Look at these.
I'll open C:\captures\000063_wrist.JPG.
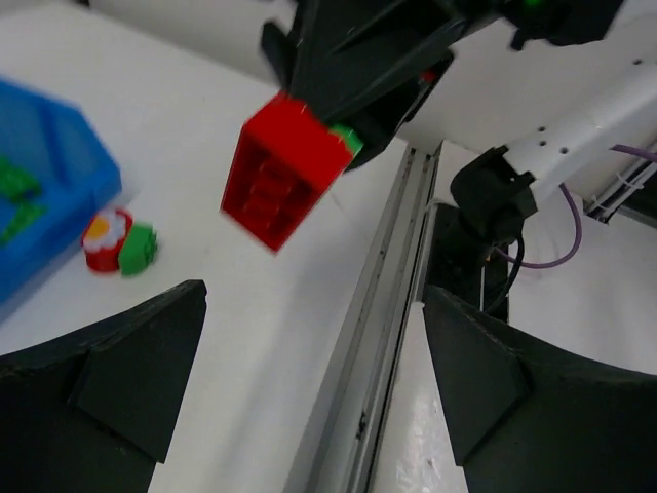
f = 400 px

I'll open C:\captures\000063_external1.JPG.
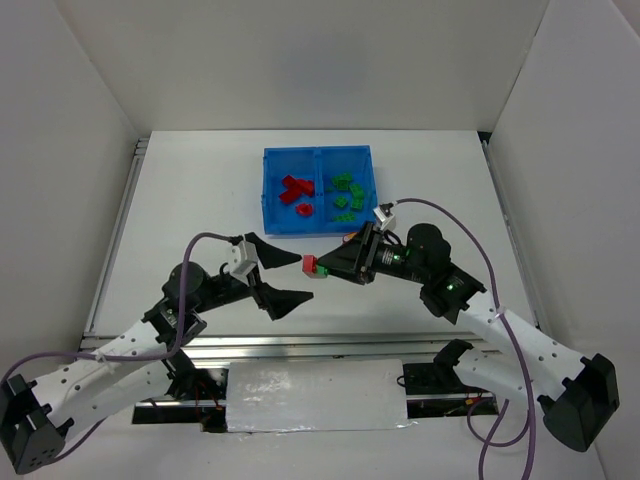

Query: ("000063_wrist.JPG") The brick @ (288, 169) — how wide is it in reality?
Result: 32 millimetres
